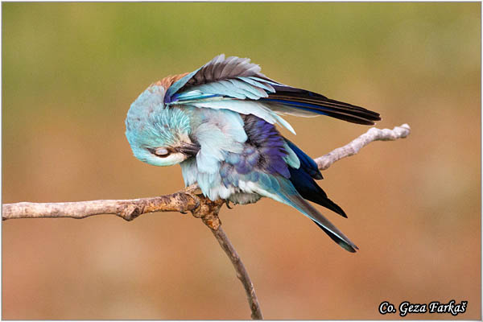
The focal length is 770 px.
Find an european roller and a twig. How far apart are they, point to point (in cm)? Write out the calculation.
European roller: at (237, 134), depth ≈ 73.8 cm
Twig: at (240, 272), depth ≈ 75.3 cm
Difference in the image plane ≈ 13.5 cm
Depth difference = 75.3 - 73.8 = 1.5 cm
Straight-line distance = √(difference in the image plane² + depth difference²) = √(13.5² + 1.5²) = 13.6 cm
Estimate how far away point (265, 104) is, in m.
0.753
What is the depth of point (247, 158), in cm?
73.8
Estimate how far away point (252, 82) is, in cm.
74.0
